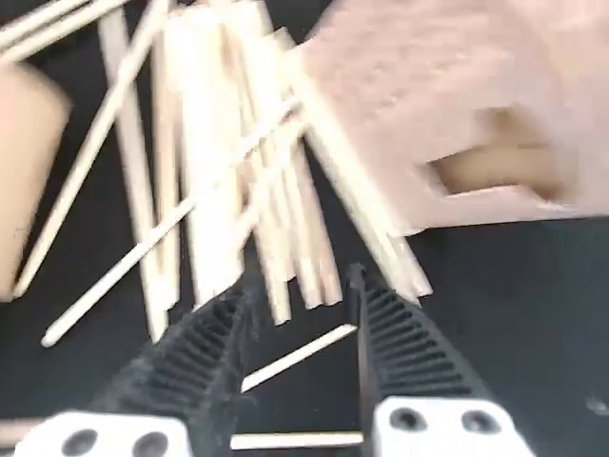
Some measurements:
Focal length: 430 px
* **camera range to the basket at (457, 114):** 7.7 inches.
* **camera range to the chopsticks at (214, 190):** 9.9 inches.
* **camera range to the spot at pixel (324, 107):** 10.8 inches.
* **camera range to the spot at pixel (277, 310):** 10.3 inches.
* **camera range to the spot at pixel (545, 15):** 5.5 inches.
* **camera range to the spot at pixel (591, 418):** 14.0 inches.
